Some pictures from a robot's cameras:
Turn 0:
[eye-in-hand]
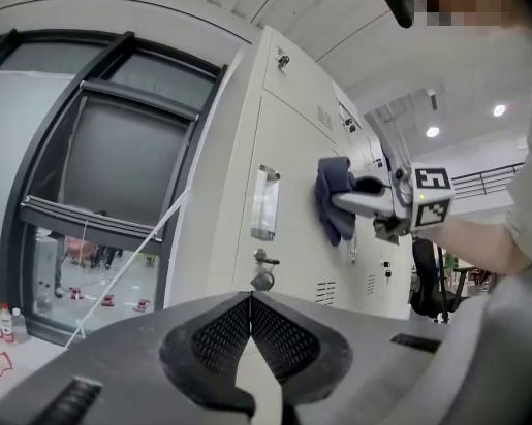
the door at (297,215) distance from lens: 262 mm
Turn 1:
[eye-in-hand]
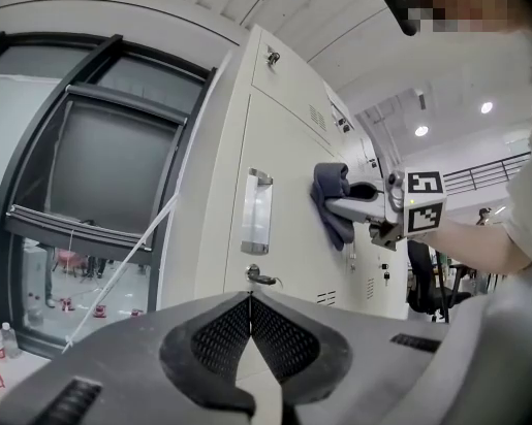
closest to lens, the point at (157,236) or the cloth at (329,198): the cloth at (329,198)
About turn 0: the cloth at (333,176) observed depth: 241 mm
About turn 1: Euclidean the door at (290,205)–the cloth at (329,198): 81 mm
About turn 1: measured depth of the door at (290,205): 238 mm
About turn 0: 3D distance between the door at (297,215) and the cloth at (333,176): 88 mm
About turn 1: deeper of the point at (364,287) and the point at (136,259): the point at (136,259)
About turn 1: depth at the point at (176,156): 770 mm
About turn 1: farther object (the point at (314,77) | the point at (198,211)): the point at (314,77)
